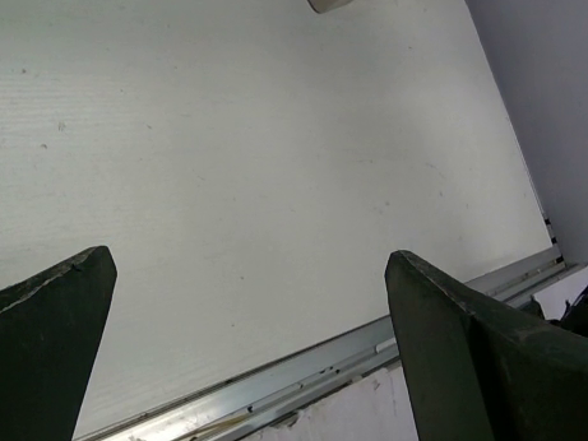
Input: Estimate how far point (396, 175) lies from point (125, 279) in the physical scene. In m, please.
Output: 0.327 m
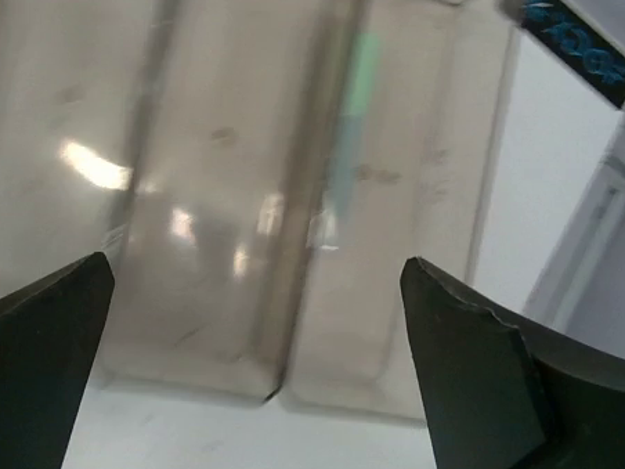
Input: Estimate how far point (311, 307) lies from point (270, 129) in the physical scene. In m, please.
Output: 0.099 m
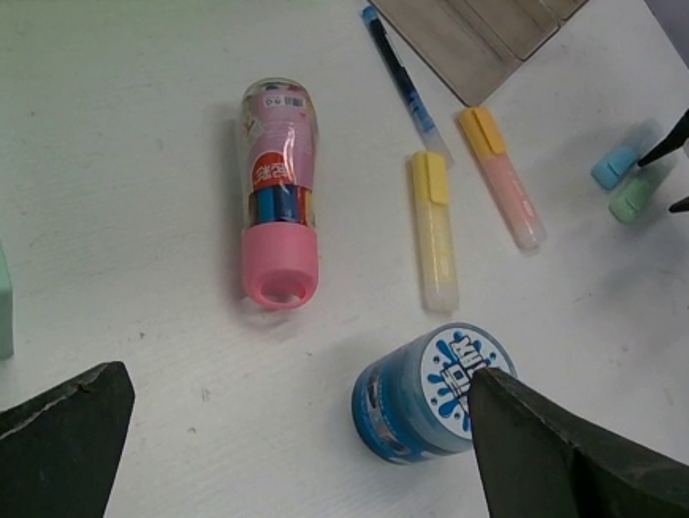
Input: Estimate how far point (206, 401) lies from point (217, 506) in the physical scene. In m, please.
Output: 0.053 m
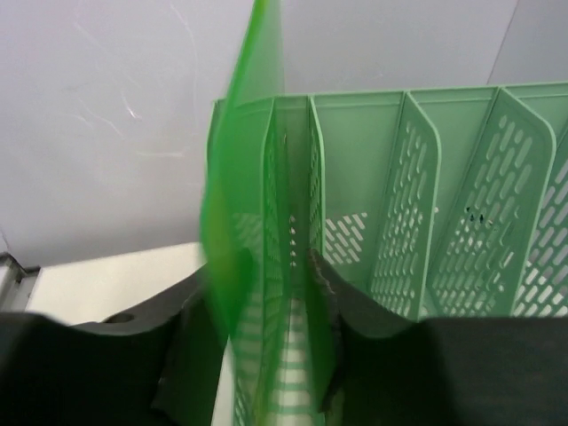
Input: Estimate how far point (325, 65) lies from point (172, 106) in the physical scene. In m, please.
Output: 0.199 m
